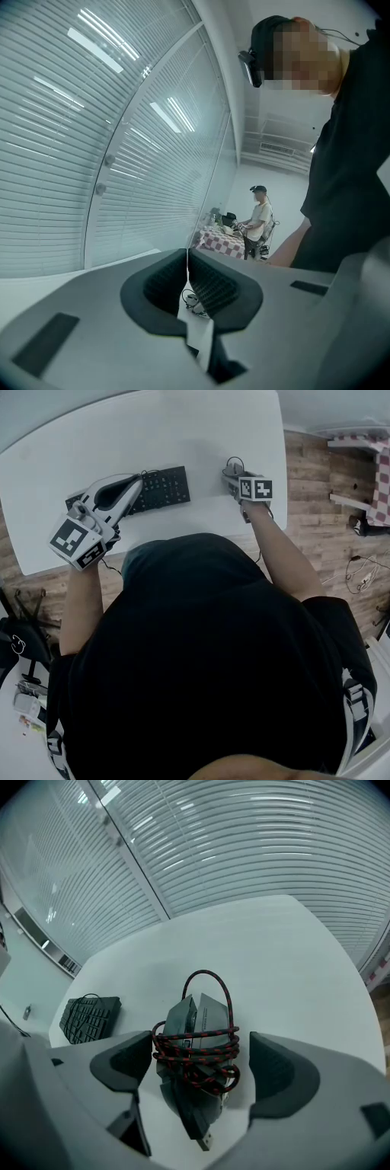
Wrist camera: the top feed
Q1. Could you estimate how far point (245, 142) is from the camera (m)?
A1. ~3.44 meters

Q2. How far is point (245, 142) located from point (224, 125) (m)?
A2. ~2.50 meters

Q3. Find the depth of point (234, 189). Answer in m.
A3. ~3.74 meters

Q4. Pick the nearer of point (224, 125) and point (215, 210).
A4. Point (224, 125)

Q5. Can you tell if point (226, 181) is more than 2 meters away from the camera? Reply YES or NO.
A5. YES

